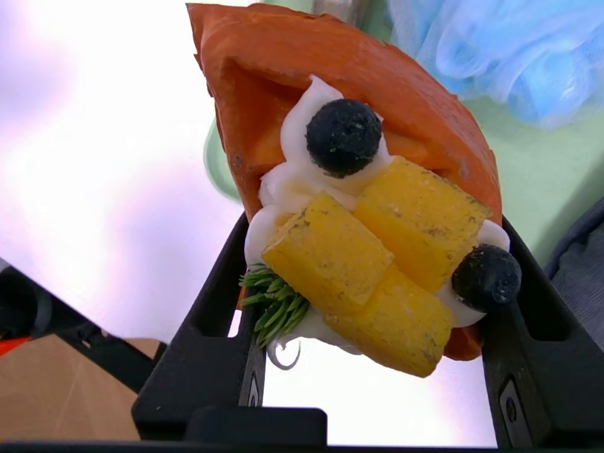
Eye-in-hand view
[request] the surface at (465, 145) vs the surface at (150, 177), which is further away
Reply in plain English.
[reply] Of the surface at (465, 145) and the surface at (150, 177), the one with the larger depth is the surface at (150, 177).
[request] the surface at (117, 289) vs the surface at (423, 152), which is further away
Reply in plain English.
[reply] Of the surface at (117, 289) and the surface at (423, 152), the one with the larger depth is the surface at (117, 289).
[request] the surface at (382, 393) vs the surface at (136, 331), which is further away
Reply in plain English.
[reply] Of the surface at (382, 393) and the surface at (136, 331), the one with the larger depth is the surface at (136, 331).
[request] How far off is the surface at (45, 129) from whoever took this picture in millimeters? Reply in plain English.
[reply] As far as I can tell, the surface at (45, 129) is 387 mm from the camera.
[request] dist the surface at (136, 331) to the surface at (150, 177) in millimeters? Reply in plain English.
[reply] The surface at (136, 331) and the surface at (150, 177) sit about 135 mm from each other.
